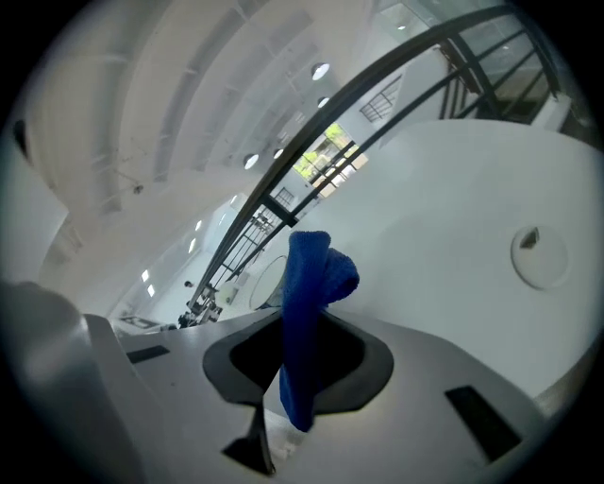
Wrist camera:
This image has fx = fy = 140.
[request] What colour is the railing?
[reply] Black or dark grey
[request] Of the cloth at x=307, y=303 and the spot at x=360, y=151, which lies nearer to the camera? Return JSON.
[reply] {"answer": "cloth at x=307, y=303"}
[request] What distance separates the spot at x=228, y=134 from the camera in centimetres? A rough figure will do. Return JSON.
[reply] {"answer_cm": 375}
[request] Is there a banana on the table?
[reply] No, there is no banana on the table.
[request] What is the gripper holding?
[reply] The gripper is holding a blue cloth.
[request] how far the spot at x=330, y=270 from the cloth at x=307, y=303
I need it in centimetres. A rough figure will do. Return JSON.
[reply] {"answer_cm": 3}
